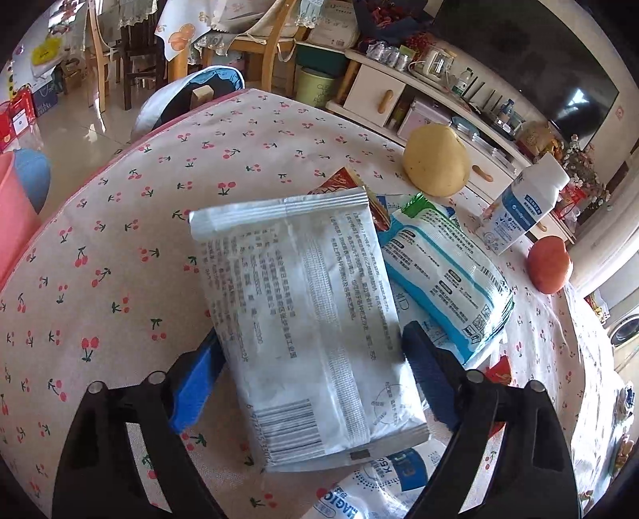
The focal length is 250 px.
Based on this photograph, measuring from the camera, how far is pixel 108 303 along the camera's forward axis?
0.347 feet

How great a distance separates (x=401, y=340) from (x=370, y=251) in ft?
0.144

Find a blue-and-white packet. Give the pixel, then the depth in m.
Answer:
(447, 272), 0.130 m

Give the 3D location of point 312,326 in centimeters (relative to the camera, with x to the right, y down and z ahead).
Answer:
(-0.1, 2.6, 9.5)

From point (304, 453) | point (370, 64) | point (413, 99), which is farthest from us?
point (413, 99)

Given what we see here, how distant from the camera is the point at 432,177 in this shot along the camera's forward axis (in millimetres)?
220

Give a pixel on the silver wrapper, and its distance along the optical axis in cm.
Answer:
[308,319], 9.6 cm

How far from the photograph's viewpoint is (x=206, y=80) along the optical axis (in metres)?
0.291

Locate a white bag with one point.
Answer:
(376, 491)

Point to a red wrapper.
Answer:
(352, 184)

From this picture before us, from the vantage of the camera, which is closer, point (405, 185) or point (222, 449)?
point (222, 449)

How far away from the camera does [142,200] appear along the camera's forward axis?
0.491 feet

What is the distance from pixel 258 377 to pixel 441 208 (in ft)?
0.554

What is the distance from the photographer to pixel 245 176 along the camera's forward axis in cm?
18.9

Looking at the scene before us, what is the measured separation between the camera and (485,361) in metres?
0.151

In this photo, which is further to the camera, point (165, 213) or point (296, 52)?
point (296, 52)

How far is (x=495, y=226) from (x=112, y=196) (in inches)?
14.72

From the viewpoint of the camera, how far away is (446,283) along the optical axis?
5.00 inches

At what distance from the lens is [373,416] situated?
8.6cm

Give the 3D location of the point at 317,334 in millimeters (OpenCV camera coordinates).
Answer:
(1, 29, 95)

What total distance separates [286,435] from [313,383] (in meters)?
0.025
